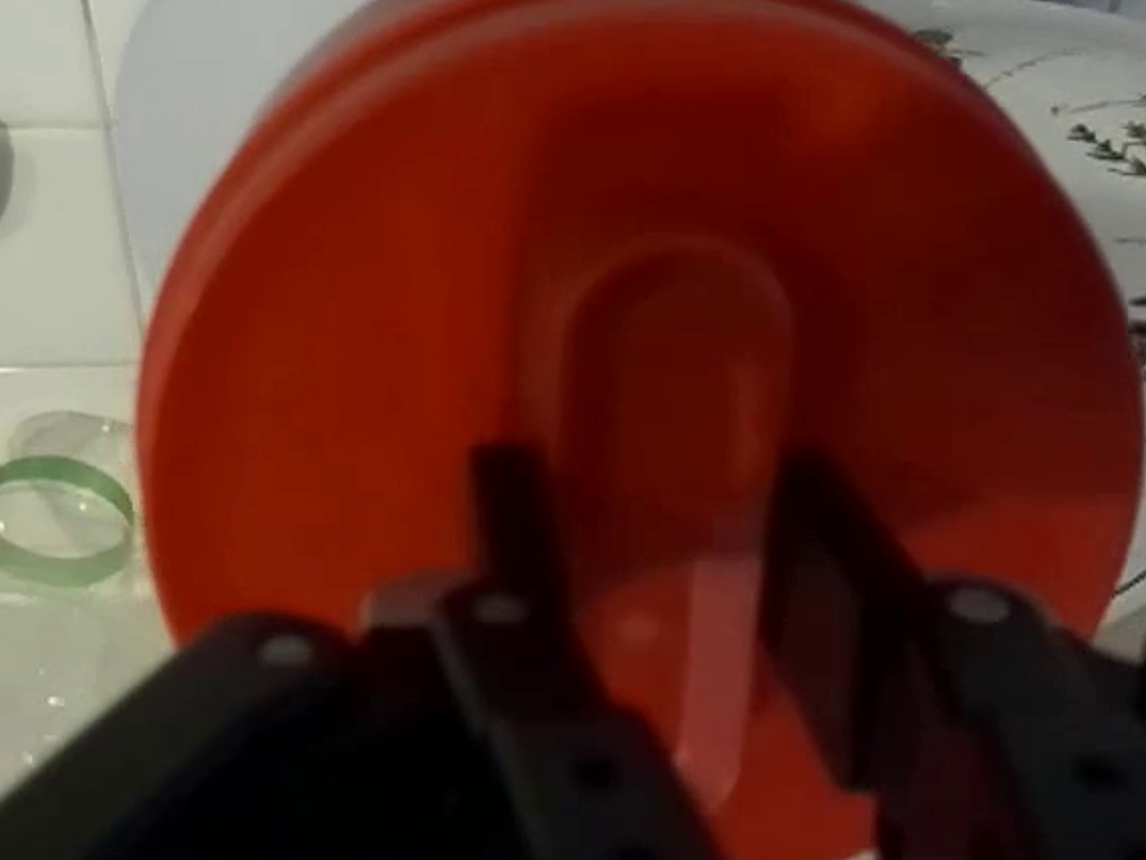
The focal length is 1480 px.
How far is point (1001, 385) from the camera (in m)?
0.161
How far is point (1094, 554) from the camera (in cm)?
17.0
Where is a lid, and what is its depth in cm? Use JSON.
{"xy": [623, 222], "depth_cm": 15.0}
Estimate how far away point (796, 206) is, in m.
0.151
